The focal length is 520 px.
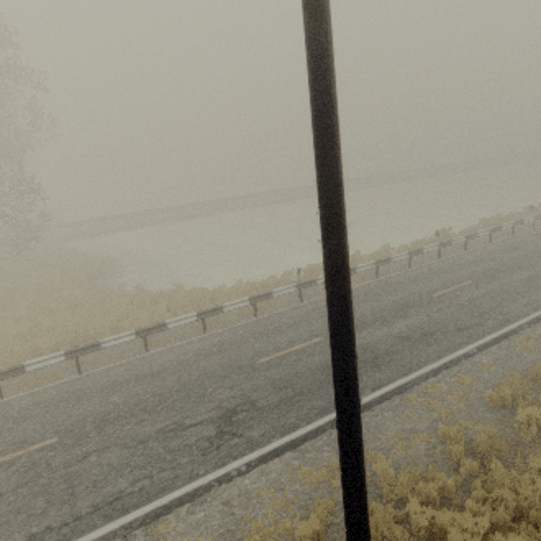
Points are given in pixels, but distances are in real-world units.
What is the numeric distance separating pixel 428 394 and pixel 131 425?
274 inches

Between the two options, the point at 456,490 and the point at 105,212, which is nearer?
the point at 456,490

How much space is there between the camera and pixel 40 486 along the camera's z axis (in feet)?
35.5

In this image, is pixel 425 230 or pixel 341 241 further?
pixel 425 230

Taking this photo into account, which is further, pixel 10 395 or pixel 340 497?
pixel 10 395

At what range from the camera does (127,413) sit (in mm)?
13115

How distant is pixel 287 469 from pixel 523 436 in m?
4.84

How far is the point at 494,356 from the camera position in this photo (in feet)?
45.3

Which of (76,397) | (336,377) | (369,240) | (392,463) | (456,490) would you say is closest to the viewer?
(336,377)

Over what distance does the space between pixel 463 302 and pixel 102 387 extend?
1162 centimetres

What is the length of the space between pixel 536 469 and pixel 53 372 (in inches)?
547

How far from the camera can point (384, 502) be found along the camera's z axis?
9.04 metres

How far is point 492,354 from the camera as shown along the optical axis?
45.6 ft

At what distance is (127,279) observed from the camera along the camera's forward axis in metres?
29.2

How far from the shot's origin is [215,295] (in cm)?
2252

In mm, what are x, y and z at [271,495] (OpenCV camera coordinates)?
(70, 4153, 9789)

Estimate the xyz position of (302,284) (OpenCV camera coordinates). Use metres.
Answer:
(1.31, 0.53, 19.96)

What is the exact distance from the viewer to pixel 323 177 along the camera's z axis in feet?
15.3

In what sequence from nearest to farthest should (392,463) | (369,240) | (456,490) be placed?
(456,490)
(392,463)
(369,240)

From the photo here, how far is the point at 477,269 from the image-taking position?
21003 millimetres

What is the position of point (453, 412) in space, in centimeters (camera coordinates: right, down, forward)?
(418, 322, 1150)
